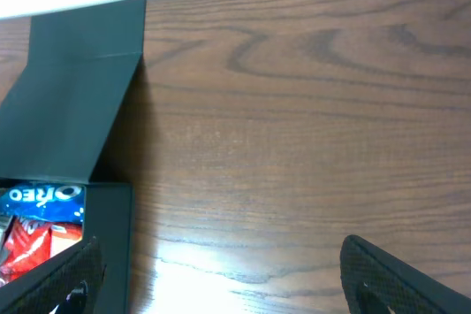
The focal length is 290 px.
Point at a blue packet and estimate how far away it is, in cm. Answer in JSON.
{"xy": [46, 202], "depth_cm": 31.6}
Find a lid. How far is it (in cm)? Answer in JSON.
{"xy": [40, 141], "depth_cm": 33.2}
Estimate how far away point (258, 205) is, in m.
0.310
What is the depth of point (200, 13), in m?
0.349
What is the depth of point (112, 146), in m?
0.374
